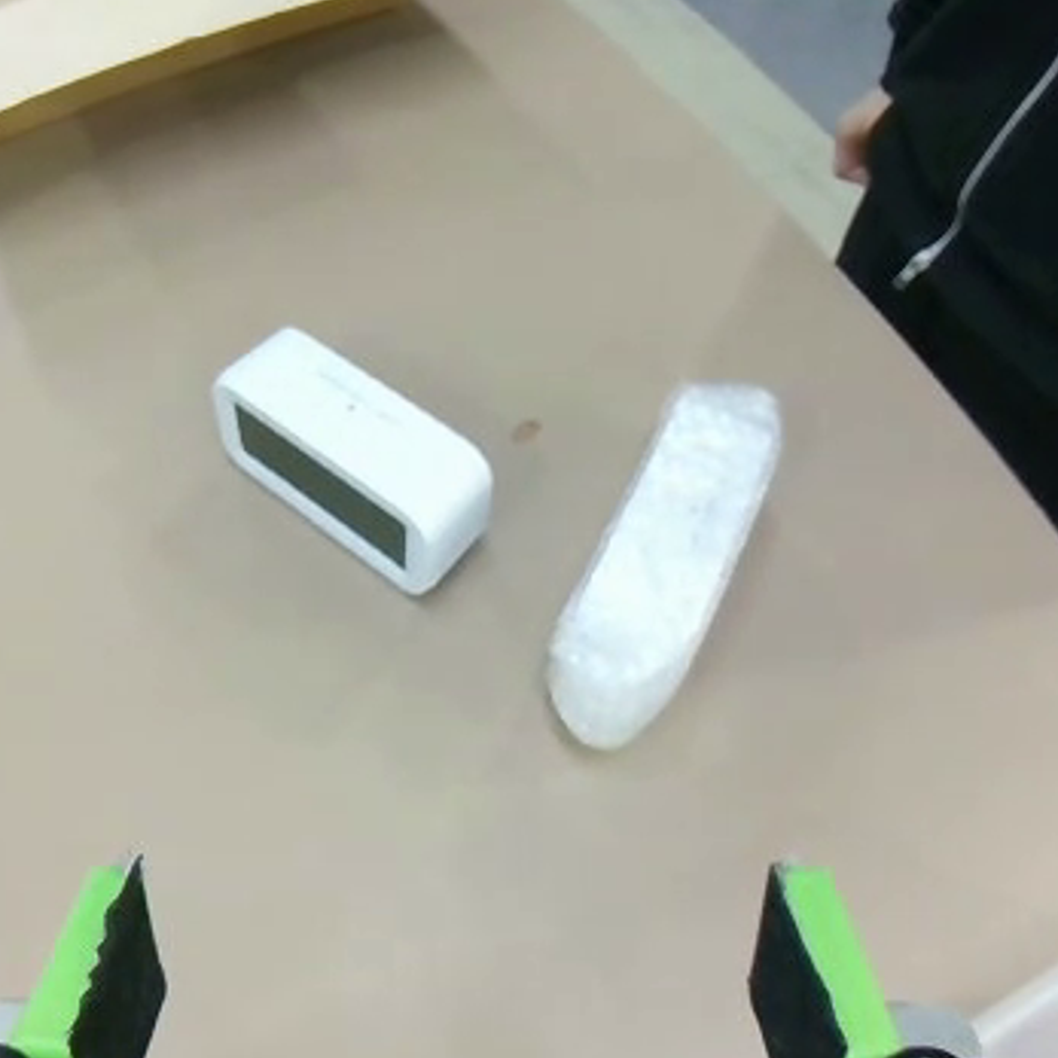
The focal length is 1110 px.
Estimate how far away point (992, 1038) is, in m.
0.33
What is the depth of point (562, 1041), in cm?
42.4
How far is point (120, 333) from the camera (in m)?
0.61
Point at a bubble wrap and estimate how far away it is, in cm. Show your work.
Location: (635, 617)
Edges: (609, 534), (723, 592)
Span in the image = sqrt((723 - 609)^2 + (592 - 534)^2) = 128 px
Actual span: about 5.3 cm
Depth = focal length * actual span / span in the image = 1110 * 5.3 / 128 = 46.0 cm
